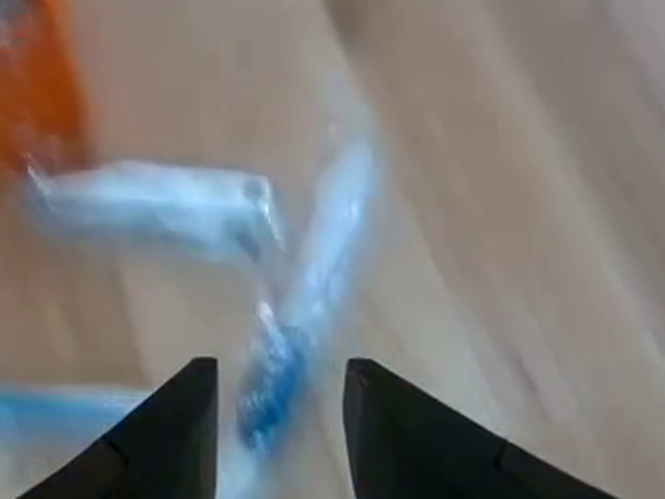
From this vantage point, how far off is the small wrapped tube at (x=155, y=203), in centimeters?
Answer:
19.5
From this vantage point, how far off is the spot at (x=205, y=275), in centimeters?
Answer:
18.8
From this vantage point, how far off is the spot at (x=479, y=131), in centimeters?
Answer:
20.3
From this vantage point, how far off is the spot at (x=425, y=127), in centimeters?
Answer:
20.4
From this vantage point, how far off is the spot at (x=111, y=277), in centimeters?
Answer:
19.0
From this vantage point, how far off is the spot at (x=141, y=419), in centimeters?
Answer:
7.7
